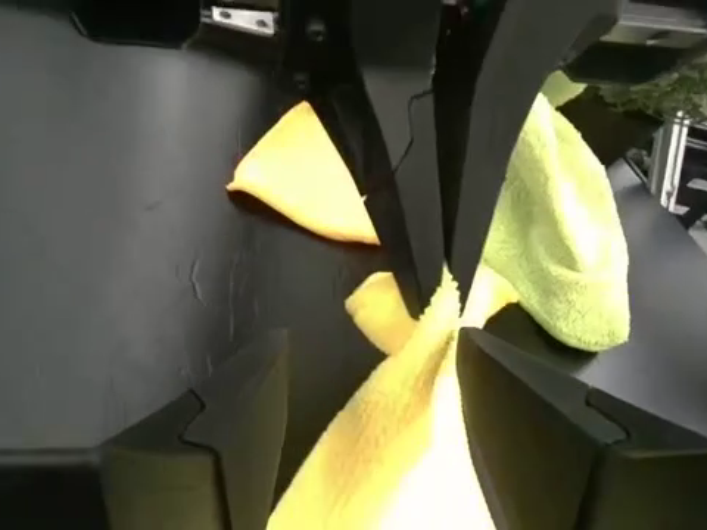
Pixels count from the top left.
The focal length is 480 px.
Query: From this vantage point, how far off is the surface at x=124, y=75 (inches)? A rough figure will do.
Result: 13 inches.
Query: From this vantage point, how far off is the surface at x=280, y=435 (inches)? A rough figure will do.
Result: 4 inches.
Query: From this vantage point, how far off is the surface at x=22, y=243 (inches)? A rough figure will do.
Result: 9 inches.
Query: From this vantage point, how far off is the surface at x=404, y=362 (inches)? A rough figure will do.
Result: 4 inches.
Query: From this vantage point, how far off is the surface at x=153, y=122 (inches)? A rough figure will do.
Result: 12 inches.
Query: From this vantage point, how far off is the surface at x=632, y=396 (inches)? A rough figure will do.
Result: 11 inches.
